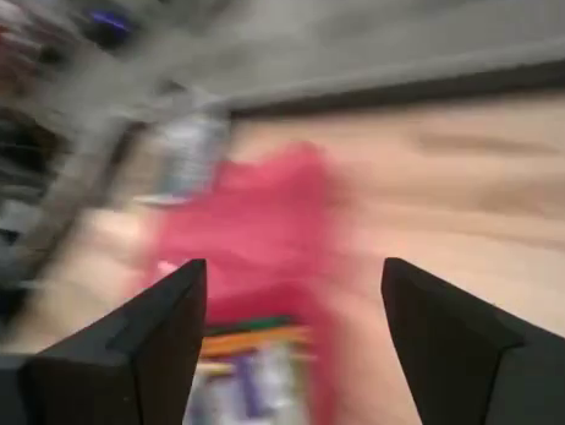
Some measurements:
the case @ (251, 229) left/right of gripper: left
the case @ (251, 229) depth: 386 millimetres
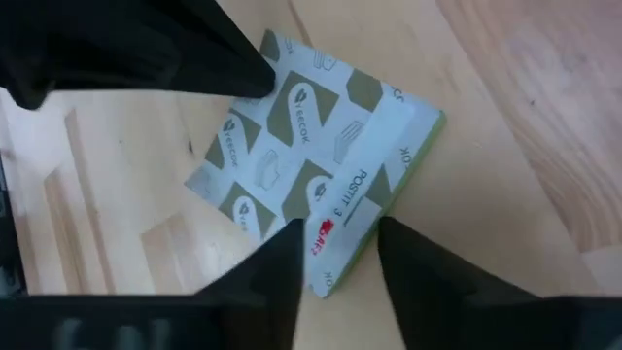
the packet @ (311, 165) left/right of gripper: left
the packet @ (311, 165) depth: 116 millimetres
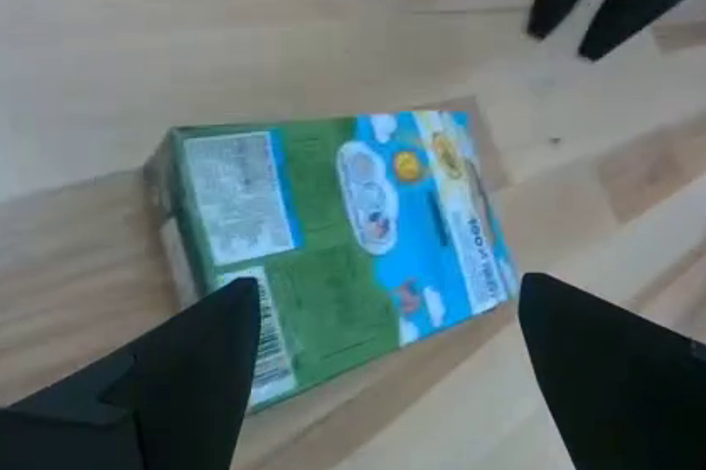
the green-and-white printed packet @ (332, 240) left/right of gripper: left
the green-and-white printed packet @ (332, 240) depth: 150 millimetres
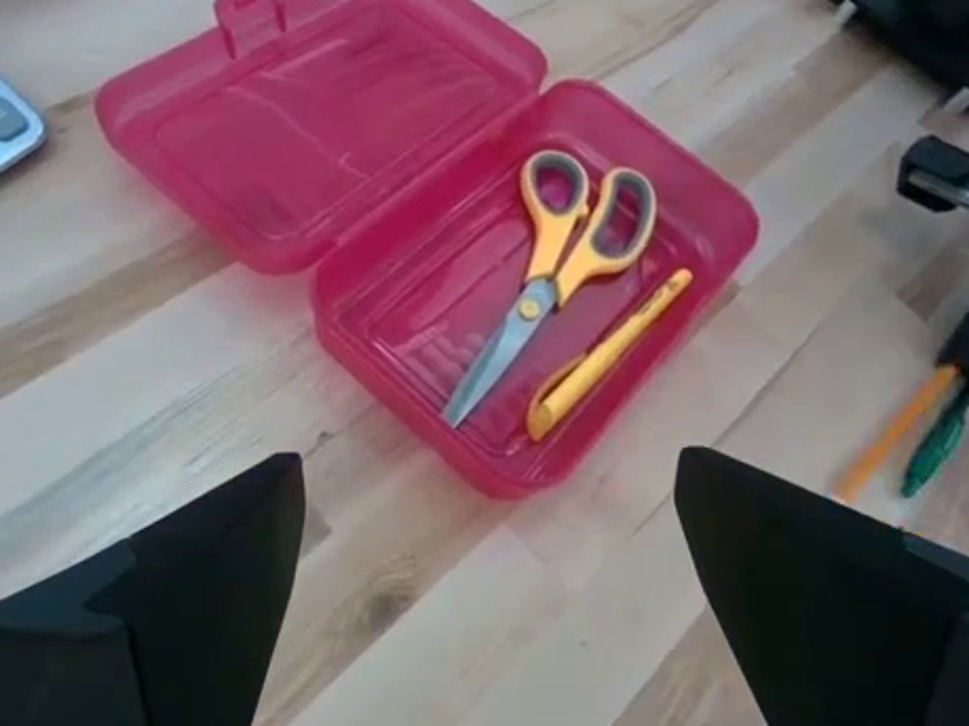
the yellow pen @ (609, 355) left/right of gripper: right
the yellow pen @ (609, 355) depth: 335 millimetres
